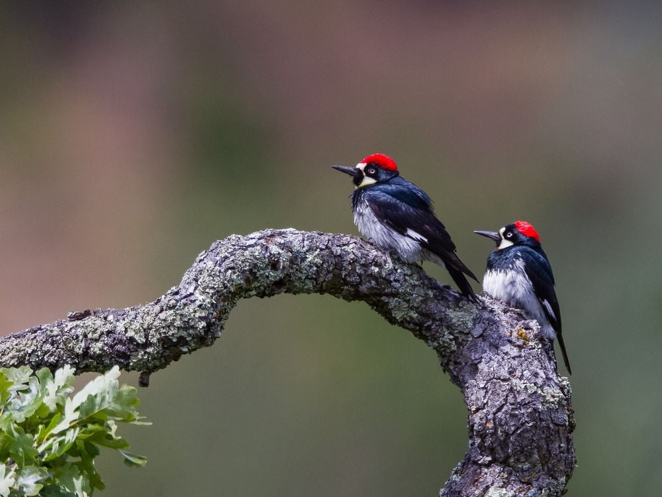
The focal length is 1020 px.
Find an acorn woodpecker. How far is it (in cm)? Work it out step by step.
Position in the image: (524, 277)
Edges: (500, 230), (570, 373)
Span in pixels = √((570 − 500)² + (373 − 230)²) = 159 px
Physical span ≈ 16.5 cm
Depth = focal length × physical span / span in pixels = 1020 × 16.5 / 159 = 105.8 cm
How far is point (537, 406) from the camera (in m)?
0.885
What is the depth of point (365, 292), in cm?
91.2
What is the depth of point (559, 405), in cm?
89.2
